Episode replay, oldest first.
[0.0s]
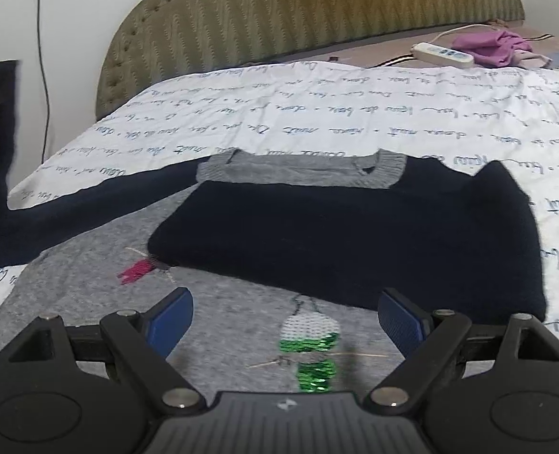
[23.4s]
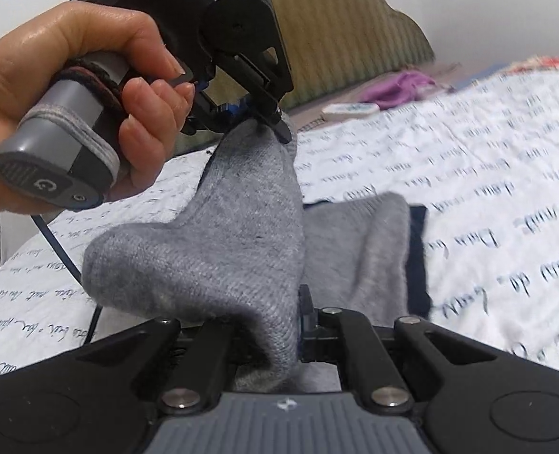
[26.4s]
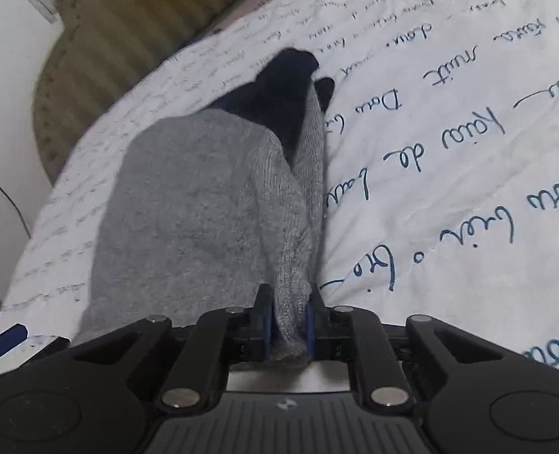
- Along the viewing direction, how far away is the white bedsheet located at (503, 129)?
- 15.8 cm
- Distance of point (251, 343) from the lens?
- 9.1 cm
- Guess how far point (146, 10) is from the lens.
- 94.7 cm
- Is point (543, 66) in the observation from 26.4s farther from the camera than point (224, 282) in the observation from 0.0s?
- No
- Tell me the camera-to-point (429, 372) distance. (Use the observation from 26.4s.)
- 6.9 cm
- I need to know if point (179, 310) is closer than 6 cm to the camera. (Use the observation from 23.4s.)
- No
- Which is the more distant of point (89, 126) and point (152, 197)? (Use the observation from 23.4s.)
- Point (152, 197)
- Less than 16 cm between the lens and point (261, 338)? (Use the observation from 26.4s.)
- Yes
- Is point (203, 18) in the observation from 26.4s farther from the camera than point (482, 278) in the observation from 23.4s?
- Yes
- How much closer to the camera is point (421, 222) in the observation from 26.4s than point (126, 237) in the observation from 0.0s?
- 14.8 cm
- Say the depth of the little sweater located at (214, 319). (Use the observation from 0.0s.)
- 22.3 cm
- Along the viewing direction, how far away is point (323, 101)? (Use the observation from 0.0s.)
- 51.0 cm
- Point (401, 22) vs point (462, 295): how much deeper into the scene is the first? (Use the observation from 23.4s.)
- 148.9 cm
